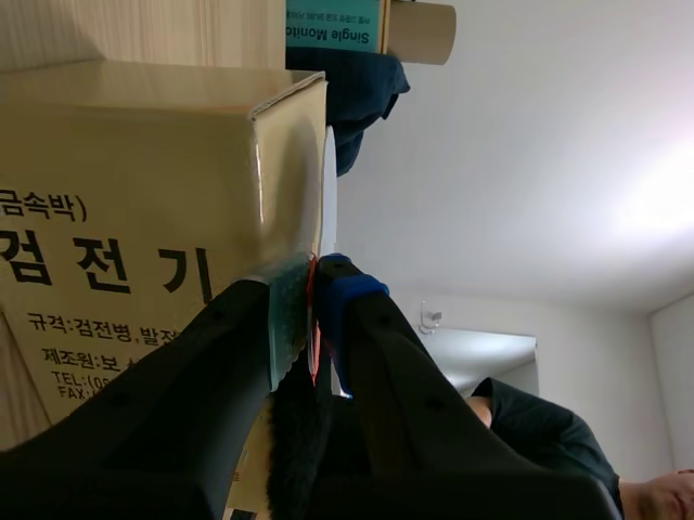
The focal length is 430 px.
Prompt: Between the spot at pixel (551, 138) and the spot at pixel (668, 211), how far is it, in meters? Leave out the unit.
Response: 0.623

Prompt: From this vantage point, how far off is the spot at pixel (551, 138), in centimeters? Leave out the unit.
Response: 127.9

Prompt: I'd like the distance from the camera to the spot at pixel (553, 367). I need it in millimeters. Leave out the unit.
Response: 2391

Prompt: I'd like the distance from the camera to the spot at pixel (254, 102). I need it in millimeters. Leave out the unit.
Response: 117

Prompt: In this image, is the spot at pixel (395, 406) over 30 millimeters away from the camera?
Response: Yes

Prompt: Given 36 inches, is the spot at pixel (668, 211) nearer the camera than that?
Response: No

